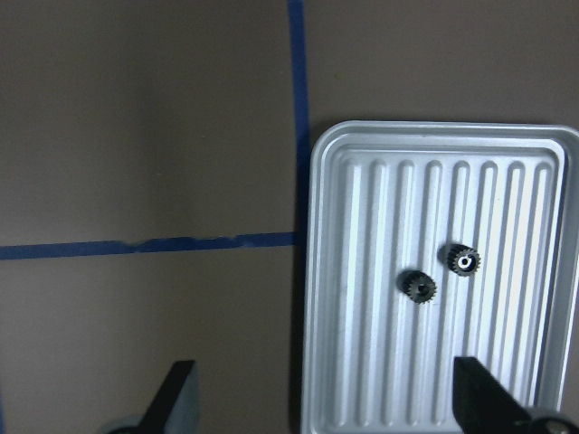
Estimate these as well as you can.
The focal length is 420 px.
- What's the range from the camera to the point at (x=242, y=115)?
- Close to 291 millimeters.
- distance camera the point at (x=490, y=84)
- Roughly 292 millimeters from the viewpoint.
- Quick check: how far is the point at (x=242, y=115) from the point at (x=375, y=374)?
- Just about 216 millimeters.
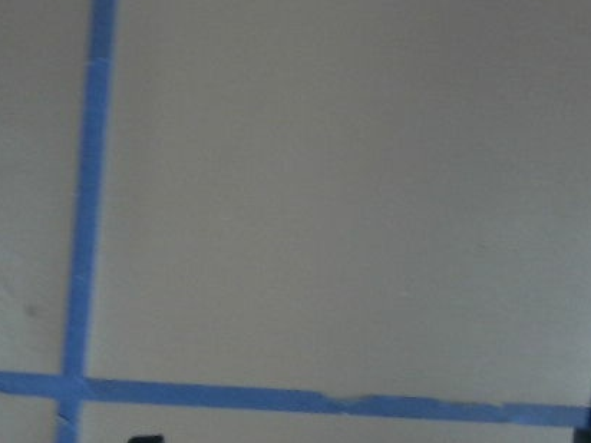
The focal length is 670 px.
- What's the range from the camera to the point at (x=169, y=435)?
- Close to 291 millimeters.
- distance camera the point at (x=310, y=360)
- Roughly 291 millimeters from the viewpoint.
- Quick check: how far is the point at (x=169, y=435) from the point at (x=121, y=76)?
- Just about 153 millimeters.
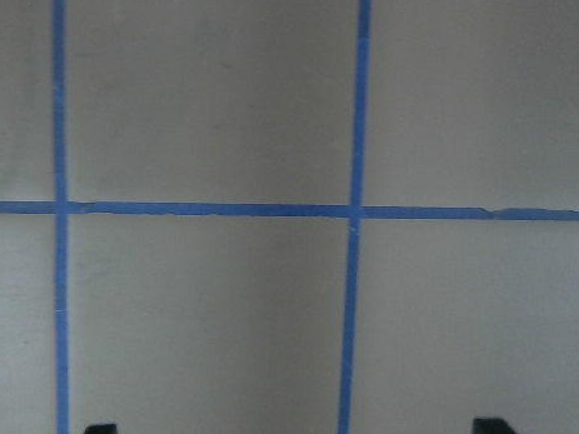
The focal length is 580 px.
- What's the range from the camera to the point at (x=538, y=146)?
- Close to 478 millimeters.
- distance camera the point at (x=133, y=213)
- Roughly 456 millimeters from the viewpoint.
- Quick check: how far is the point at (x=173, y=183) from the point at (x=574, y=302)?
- Just about 344 millimeters.
